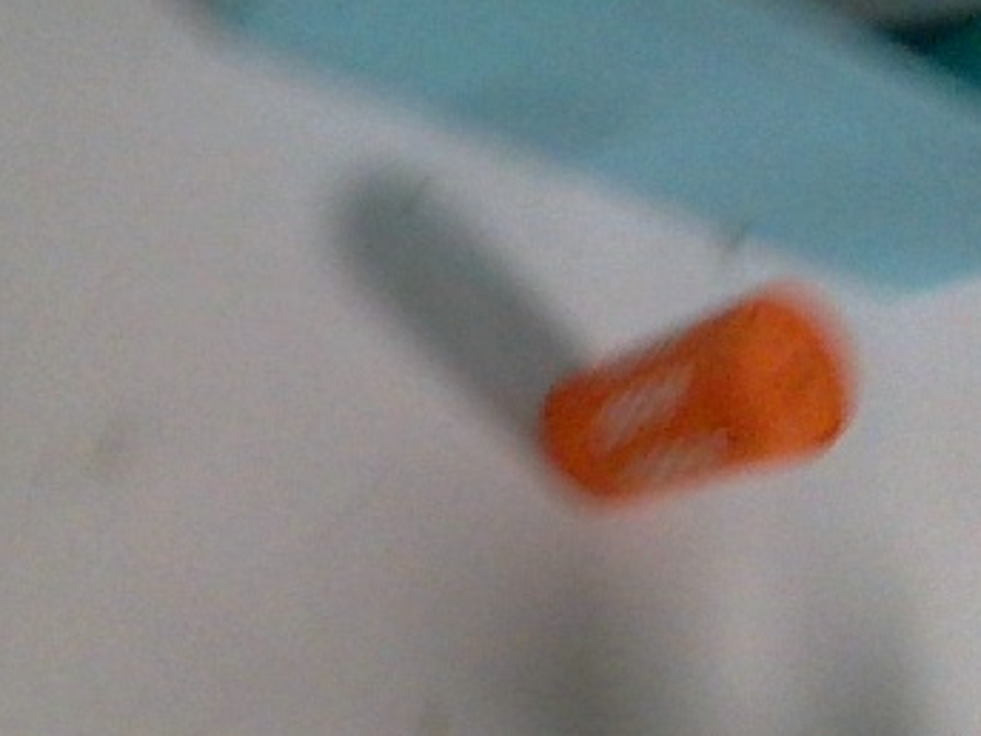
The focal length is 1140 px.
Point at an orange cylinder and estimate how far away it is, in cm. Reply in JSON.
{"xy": [748, 386], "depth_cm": 28.6}
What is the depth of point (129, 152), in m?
0.31
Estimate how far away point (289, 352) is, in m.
0.32
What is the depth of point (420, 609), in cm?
32.7
